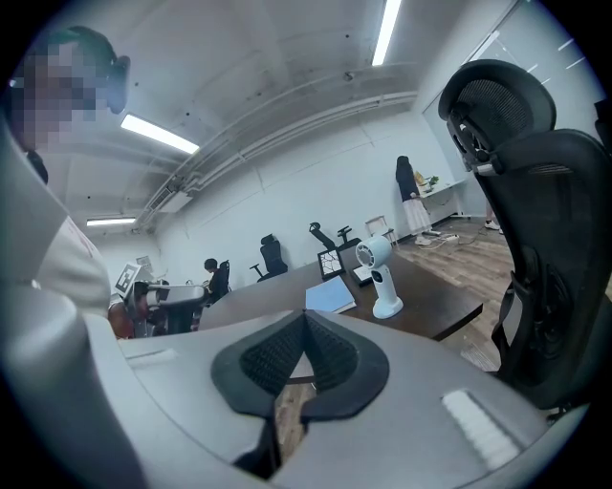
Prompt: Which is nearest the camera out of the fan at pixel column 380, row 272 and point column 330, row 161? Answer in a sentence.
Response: In the comparison between the fan at pixel column 380, row 272 and point column 330, row 161, the closer to the camera is the fan at pixel column 380, row 272.

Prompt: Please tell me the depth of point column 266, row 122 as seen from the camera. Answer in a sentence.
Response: The distance from the camera to point column 266, row 122 is 2.54 meters.

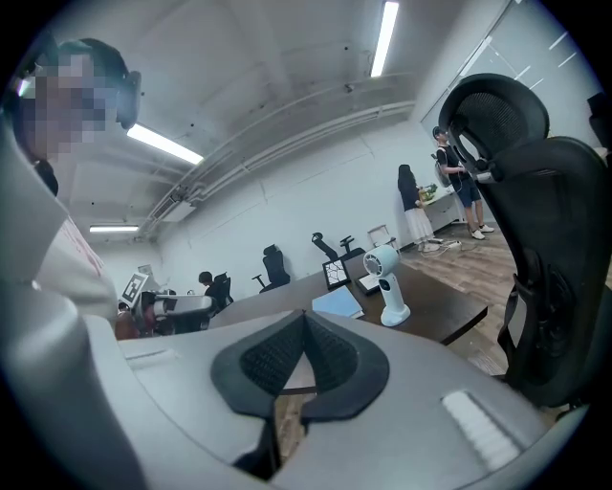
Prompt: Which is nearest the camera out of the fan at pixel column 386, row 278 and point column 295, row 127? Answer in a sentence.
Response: In the comparison between the fan at pixel column 386, row 278 and point column 295, row 127, the closer to the camera is the fan at pixel column 386, row 278.

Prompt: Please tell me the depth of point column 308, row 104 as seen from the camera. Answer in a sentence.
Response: The distance from the camera to point column 308, row 104 is 2.24 meters.

